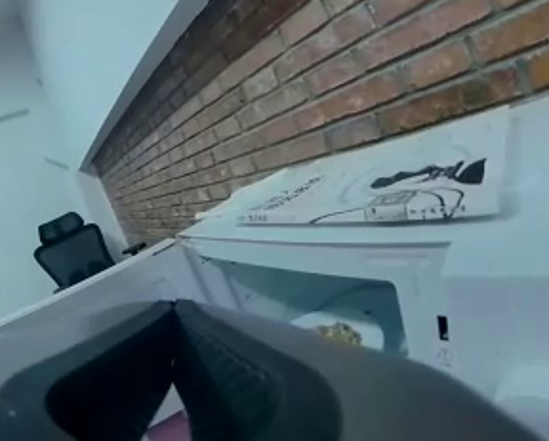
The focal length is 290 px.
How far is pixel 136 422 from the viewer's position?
7.9 cm

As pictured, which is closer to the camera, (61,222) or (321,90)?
(321,90)

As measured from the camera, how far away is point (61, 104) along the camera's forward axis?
59.31 inches

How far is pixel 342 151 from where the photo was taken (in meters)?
0.593

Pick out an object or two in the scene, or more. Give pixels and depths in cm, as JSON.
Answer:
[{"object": "food", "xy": [344, 333], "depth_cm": 39.6}]

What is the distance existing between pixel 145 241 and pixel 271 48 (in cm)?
164.3

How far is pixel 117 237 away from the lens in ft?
7.378

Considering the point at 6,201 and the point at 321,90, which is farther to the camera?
the point at 6,201

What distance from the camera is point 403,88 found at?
45.8 cm

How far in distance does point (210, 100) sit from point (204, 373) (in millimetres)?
799

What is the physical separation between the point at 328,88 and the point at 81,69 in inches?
46.23

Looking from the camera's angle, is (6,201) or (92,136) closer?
(92,136)

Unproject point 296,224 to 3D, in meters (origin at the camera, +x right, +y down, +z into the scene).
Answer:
(0.019, 0.003, 0.254)

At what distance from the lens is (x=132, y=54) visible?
2.192 ft

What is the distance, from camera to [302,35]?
507 mm

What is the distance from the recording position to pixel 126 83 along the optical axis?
77.5 cm

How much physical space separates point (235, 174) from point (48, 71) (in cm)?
188.2

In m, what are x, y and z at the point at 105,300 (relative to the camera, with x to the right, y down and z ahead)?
(-0.218, 0.118, 0.345)
